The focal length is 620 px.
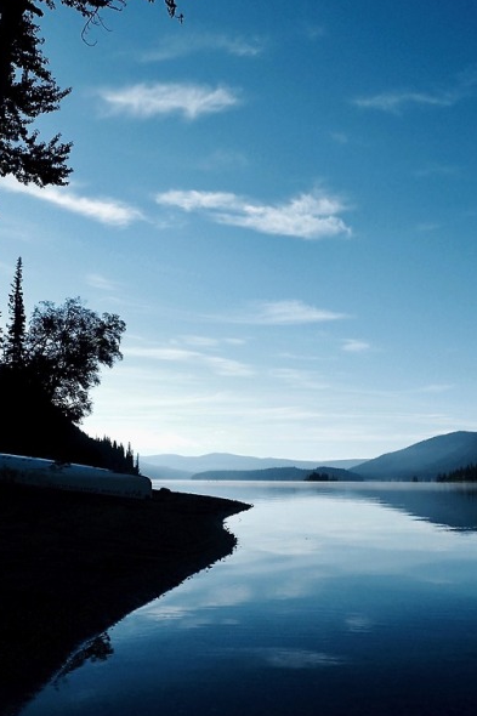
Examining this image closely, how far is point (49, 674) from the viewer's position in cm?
1024

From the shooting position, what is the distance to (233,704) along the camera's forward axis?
360 inches

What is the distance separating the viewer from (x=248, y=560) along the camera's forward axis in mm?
26051

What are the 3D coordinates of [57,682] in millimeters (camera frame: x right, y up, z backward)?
(-2961, -5316, -9945)

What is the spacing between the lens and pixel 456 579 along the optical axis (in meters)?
21.1

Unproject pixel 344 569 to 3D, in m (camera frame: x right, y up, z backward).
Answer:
(4.11, -8.26, -23.71)

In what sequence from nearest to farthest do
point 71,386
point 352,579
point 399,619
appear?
1. point 399,619
2. point 352,579
3. point 71,386

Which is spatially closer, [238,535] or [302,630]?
[302,630]

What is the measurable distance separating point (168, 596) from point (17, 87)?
78.4 feet

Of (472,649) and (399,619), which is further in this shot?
(399,619)

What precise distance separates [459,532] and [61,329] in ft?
177

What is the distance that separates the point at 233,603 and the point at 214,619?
6.92 feet

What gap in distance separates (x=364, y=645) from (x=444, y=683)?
2.75m

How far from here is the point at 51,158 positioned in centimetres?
2967

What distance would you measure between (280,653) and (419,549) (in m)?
20.7

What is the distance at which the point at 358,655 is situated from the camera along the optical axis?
11829mm

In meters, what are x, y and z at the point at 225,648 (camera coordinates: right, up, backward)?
(-0.27, -5.90, -12.32)

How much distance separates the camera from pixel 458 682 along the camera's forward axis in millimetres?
10152

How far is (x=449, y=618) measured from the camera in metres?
15.4

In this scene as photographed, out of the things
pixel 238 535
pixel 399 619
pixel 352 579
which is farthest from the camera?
pixel 238 535

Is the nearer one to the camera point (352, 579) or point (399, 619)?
point (399, 619)

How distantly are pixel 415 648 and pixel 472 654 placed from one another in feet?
3.68

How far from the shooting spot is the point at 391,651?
481 inches
